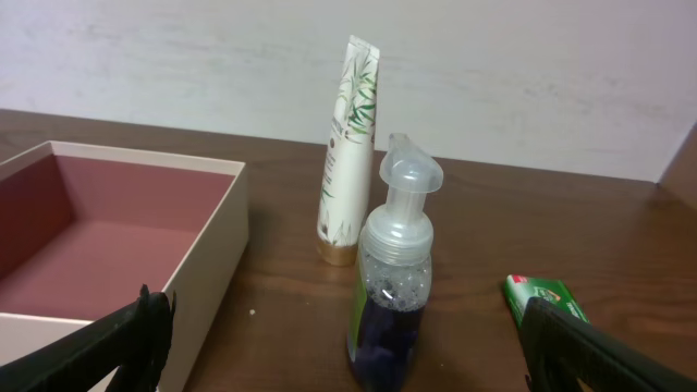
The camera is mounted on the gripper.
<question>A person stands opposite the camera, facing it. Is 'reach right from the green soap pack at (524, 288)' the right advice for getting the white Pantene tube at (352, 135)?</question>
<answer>Yes</answer>
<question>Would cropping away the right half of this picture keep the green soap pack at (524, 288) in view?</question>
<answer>No</answer>
